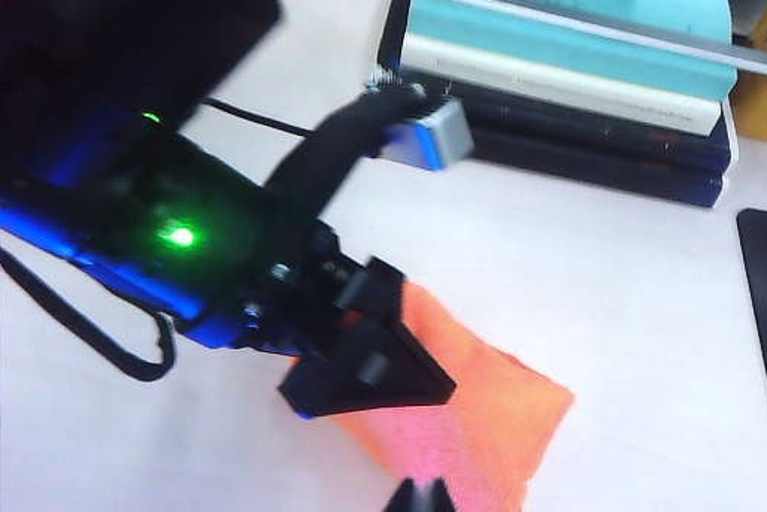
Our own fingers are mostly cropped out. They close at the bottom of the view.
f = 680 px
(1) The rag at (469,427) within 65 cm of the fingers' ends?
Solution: yep
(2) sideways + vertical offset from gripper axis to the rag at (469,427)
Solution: left by 0.4 cm / down by 22.4 cm
